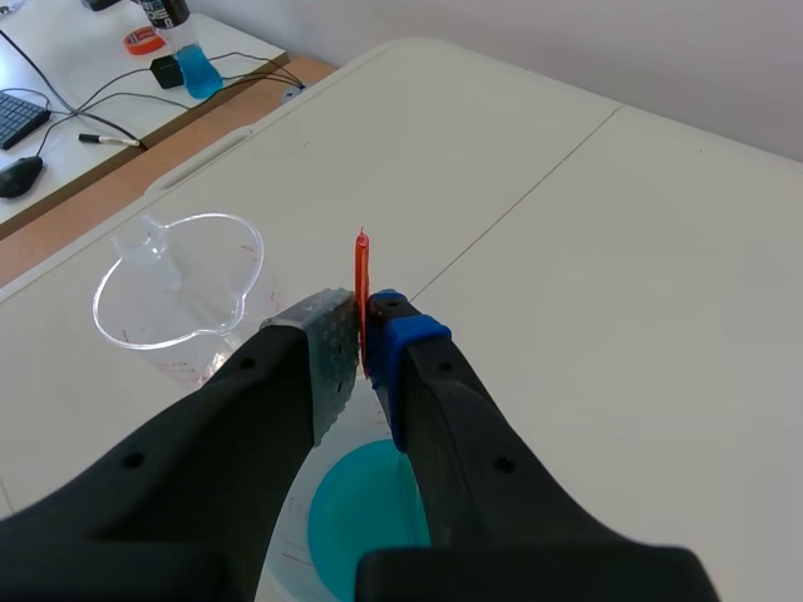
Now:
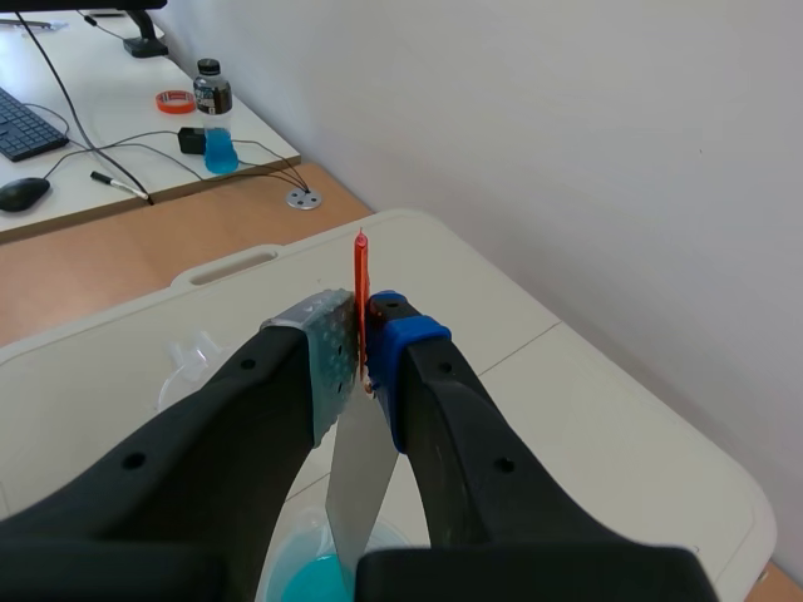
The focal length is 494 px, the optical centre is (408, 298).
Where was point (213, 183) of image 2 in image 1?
[203, 109]
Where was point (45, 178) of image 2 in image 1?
[37, 155]
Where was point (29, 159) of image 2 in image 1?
[19, 143]
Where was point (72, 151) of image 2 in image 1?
[56, 121]
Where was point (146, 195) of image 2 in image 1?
[136, 141]
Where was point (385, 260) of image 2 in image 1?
[381, 100]
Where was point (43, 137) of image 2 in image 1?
[25, 116]
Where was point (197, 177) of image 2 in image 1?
[184, 108]
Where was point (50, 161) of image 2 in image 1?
[38, 137]
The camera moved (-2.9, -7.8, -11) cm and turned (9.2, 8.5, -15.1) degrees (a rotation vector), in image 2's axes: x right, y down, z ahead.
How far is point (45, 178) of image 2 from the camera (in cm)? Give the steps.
Match in image 1: (37, 155)
Lens distortion: small
With the camera's turn undone = (37, 155) rotated by (-9.2, -8.5, 15.1) degrees = (-21, 118)
Disparity in x = -21 - 45 = -66 px
Pixels from centre = -21 - 408 = -429 px
Depth = (focal length * move right - pixels from centre * move ahead) / disparity = (494 * (-2.9) - (-429) * (-11)) / (-66) = (-1432.6 - 4719) / (-66) = -6151.6 / (-66) = 93.2 cm
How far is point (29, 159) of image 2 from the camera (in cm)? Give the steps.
Match in image 1: (19, 143)
Lens distortion: small
With the camera's turn undone = (19, 143) rotated by (-9.2, -8.5, 15.1) degrees = (-37, 100)
Disparity in x = -37 - 29 = -66 px
Pixels from centre = -37 - 408 = -445 px
Depth = (focal length * move right - pixels from centre * move ahead) / disparity = (494 * (-2.9) - (-445) * (-11)) / (-66) = (-1432.6 - 4895) / (-66) = -6327.6 / (-66) = 95.9 cm
